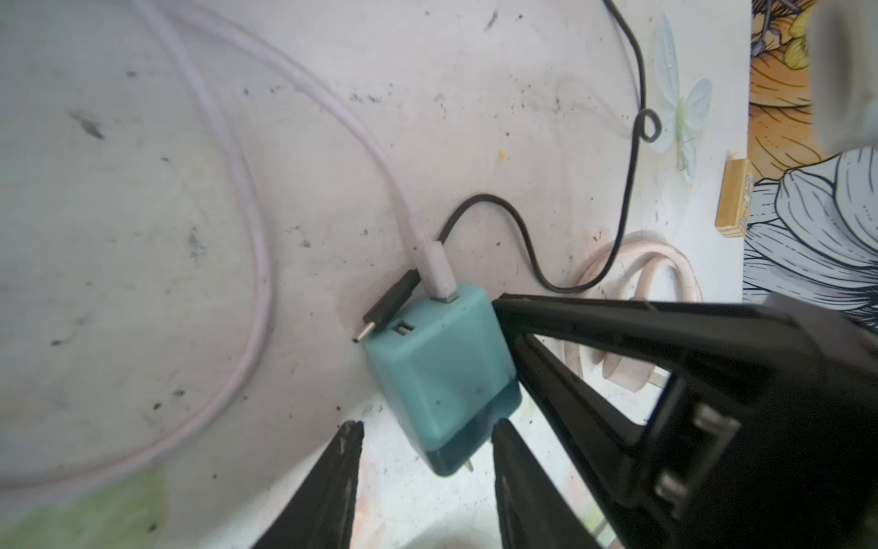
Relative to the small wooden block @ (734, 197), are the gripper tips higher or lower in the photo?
lower
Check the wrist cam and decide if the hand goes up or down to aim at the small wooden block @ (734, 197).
up
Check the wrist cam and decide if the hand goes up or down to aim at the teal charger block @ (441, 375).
up
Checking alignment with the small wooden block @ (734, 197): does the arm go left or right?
right
